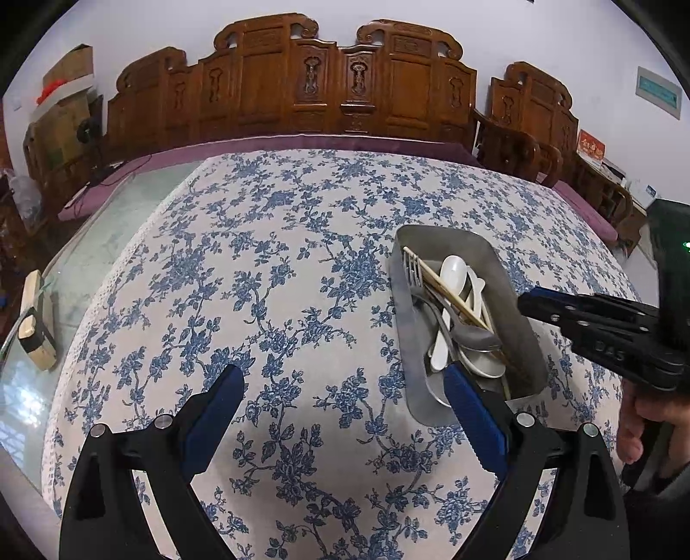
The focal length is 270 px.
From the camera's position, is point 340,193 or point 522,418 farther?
point 340,193

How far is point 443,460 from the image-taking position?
17.6 centimetres

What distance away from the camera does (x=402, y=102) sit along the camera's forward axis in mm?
1003

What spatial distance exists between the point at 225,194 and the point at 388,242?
314 millimetres

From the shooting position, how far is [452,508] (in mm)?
147

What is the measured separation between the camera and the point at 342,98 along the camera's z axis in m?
0.994

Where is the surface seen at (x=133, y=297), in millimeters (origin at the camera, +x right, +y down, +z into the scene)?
(-275, 5, 266)

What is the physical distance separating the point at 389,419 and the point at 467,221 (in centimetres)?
35.7

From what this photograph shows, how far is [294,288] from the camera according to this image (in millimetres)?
291

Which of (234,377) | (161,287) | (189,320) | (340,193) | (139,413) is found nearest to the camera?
(234,377)

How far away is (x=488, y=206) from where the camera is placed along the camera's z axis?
463 mm

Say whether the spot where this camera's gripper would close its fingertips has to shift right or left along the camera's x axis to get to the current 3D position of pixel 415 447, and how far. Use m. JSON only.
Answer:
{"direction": "right", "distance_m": 0.058}

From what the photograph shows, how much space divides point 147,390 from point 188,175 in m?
0.522

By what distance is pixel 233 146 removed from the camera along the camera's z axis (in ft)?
3.136

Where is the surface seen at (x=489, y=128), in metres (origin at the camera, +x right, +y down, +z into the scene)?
(0.632, -0.721, 0.863)

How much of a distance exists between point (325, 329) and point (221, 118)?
4.307 feet

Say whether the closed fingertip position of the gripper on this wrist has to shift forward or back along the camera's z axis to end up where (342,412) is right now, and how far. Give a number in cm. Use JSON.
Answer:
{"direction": "forward", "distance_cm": 7.3}

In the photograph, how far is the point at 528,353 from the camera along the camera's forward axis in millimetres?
202

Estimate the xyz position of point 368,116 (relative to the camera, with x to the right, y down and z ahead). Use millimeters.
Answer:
(114, -835, 1045)

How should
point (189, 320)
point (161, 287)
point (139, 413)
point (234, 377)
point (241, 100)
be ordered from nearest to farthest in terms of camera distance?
point (234, 377) < point (139, 413) < point (189, 320) < point (161, 287) < point (241, 100)

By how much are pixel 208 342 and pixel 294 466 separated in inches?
5.73

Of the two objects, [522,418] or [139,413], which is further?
[139,413]

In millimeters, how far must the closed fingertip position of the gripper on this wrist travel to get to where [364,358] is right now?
112

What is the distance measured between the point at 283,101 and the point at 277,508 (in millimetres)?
1380

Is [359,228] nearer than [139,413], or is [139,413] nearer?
[139,413]

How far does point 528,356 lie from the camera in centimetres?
20.1

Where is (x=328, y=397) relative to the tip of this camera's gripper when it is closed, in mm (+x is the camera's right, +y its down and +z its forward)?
(-13, 54, 81)
